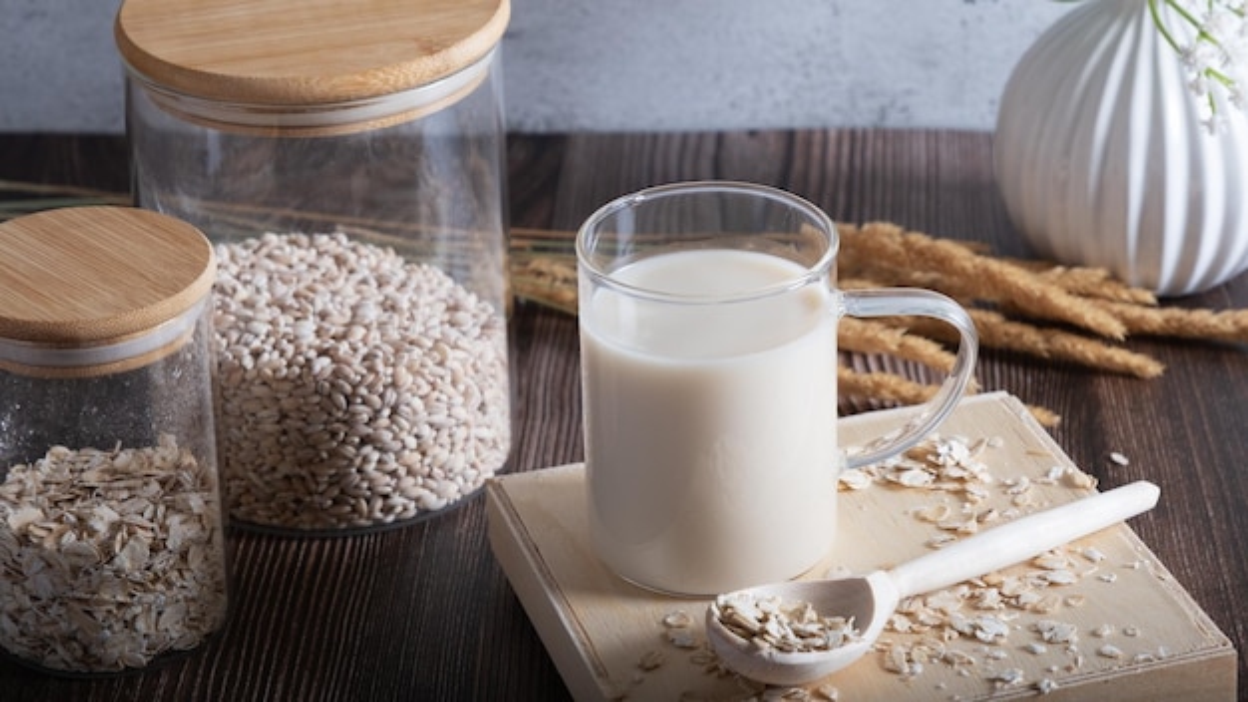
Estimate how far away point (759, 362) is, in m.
1.01
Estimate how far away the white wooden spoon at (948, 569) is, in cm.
100.9
